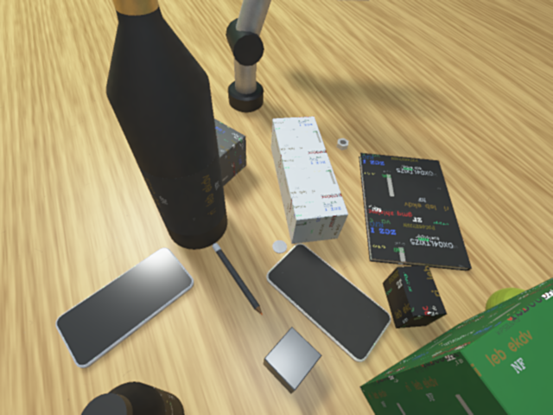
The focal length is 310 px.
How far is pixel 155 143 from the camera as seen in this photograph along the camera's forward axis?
273 mm

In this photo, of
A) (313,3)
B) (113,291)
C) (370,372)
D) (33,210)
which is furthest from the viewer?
(313,3)

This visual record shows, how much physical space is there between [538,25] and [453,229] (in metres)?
0.889

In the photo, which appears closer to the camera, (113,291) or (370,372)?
(370,372)

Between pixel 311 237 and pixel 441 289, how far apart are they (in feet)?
0.625

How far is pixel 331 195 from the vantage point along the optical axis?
42.5 centimetres

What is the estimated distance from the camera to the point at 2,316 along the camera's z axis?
1.228 ft

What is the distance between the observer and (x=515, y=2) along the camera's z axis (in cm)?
101.1

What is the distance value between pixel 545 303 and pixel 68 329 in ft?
1.488

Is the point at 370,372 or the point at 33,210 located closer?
the point at 370,372

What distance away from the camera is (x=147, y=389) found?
0.249 meters

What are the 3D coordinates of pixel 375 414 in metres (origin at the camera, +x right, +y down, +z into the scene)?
(0.107, 0.225, 0.337)

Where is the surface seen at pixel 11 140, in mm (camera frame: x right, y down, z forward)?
(-458, -116, 537)

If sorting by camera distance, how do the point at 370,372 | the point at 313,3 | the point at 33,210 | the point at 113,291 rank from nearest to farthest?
the point at 370,372, the point at 113,291, the point at 33,210, the point at 313,3

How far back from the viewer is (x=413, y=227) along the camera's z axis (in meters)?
0.470

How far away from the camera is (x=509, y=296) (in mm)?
373

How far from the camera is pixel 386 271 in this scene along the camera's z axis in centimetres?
43.8

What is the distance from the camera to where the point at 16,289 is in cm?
39.4

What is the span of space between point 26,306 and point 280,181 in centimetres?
37.2

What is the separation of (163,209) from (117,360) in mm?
179

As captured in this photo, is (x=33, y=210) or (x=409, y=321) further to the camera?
(x=33, y=210)

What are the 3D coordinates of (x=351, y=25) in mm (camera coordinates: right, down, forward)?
(205, -499, 852)

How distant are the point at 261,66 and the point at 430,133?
396 millimetres
